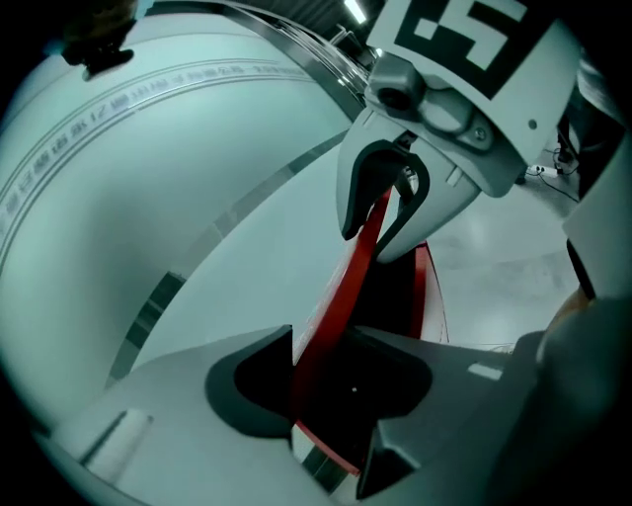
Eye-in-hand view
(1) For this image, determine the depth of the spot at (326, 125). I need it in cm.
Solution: Approx. 69.6 cm
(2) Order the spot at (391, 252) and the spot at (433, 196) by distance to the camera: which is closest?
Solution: The spot at (433, 196)
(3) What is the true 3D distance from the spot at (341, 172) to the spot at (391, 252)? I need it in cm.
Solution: Approx. 7.6 cm
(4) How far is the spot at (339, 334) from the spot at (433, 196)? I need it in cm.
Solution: Approx. 10.3 cm
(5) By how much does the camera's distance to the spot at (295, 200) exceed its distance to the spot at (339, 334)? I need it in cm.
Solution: Approx. 39.5 cm
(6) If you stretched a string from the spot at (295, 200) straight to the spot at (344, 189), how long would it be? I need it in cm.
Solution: Approx. 39.3 cm
